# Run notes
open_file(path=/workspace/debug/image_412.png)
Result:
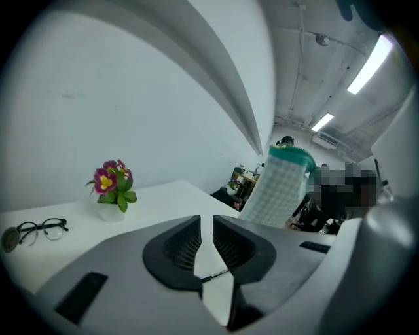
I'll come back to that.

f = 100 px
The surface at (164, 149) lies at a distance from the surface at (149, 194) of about 0.231 metres.
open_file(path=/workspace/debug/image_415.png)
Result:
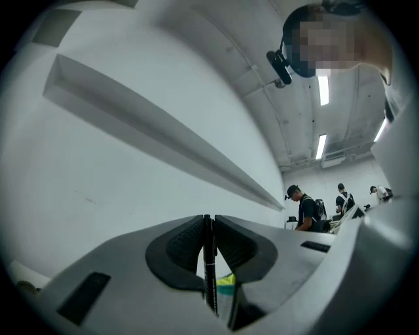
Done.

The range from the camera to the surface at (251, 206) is 1.170 metres.
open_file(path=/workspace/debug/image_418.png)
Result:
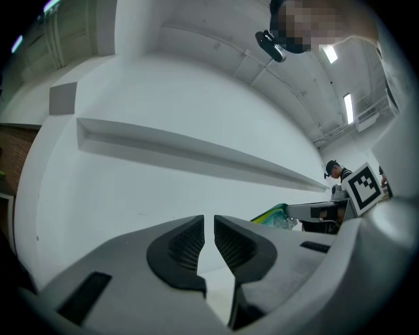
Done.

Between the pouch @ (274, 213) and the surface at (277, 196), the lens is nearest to the pouch @ (274, 213).
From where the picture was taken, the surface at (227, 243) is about 0.075 metres away.
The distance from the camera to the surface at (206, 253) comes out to 0.481 metres.
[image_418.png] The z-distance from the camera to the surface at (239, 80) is 1.418 metres.
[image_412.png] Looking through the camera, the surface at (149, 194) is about 0.368 metres away.
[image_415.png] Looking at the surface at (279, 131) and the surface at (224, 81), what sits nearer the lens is the surface at (224, 81).
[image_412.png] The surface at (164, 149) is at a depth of 0.483 metres.
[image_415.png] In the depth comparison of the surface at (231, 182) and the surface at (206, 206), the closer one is the surface at (206, 206).
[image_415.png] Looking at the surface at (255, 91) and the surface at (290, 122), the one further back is the surface at (290, 122).
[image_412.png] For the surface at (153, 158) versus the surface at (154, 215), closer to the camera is the surface at (154, 215).
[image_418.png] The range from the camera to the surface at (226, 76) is 1.211 metres.
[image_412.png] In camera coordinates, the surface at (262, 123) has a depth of 1.520 metres.
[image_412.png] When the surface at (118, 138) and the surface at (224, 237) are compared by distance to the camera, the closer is the surface at (224, 237).
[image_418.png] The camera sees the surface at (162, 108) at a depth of 0.539 metres.
